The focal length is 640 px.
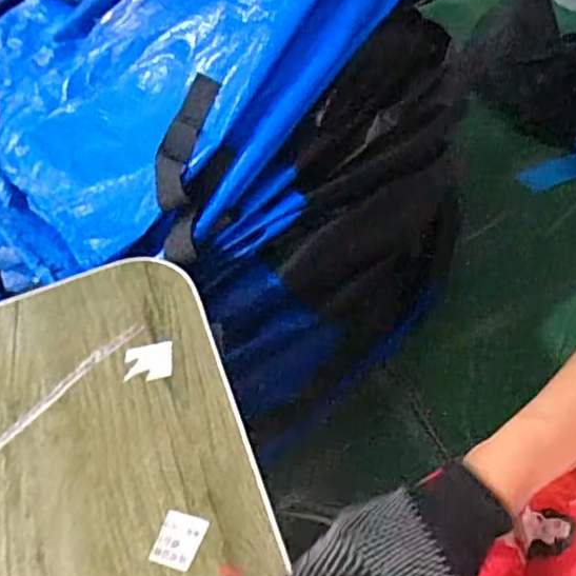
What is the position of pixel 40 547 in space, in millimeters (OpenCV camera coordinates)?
(-144, 157, 448)

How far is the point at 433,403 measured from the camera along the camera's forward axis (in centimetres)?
87.8

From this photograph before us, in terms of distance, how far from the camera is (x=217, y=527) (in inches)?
16.99

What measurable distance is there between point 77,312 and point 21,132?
340 millimetres

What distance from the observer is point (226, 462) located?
0.451 metres

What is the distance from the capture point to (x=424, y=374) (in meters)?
0.873

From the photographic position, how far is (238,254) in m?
0.617

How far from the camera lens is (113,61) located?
2.442ft

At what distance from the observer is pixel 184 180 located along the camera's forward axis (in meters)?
0.585

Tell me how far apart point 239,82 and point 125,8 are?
0.991ft

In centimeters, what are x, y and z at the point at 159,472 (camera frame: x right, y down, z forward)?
(-7.8, 12.0, 46.2)

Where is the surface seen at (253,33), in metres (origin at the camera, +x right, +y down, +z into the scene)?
(-0.027, -0.230, 0.578)

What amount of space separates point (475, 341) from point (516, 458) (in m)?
0.552

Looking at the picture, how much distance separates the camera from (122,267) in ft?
1.881

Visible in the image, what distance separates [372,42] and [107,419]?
1.328 ft

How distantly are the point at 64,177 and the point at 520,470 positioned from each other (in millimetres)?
553

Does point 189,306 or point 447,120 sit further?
point 447,120

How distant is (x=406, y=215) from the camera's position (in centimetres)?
73.2

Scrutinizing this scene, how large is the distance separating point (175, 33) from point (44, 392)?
1.183ft
